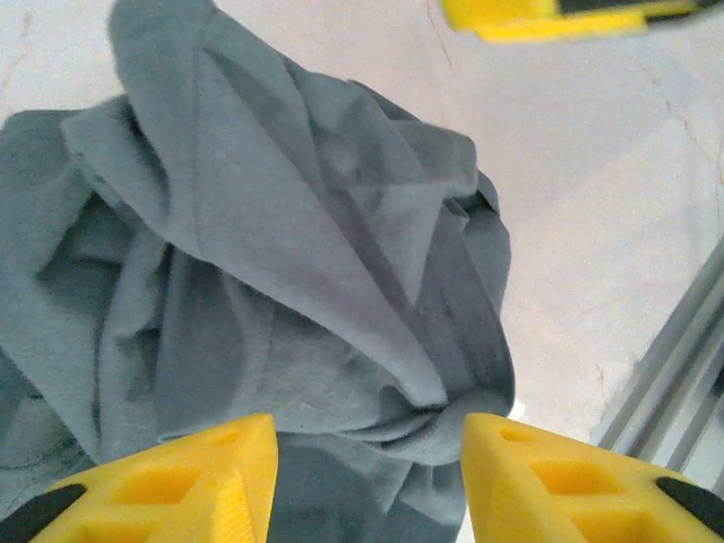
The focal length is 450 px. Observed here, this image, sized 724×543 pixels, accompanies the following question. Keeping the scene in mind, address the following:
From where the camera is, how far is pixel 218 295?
14.9 centimetres

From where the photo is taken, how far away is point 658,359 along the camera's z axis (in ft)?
0.895

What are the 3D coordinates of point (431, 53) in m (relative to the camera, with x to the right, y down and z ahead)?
(0.048, -0.151, 0.307)

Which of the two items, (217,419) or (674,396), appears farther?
(674,396)

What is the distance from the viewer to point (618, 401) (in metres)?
0.259

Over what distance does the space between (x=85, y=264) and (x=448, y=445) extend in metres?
0.149

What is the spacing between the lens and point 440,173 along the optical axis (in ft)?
0.562

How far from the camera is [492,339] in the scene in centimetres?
19.5

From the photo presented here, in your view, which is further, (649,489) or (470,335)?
(470,335)

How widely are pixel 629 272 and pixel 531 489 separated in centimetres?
27.5

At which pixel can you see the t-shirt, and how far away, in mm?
[294, 260], 131 mm

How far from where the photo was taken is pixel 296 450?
193 millimetres

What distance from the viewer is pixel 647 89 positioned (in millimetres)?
342

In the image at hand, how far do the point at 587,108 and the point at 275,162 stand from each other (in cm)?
28.5

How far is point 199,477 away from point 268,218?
7.6 centimetres

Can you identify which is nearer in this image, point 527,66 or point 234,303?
point 234,303

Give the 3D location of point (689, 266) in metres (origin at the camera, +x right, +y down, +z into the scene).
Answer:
(0.223, -0.003, 0.301)

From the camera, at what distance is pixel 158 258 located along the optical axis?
0.496 ft
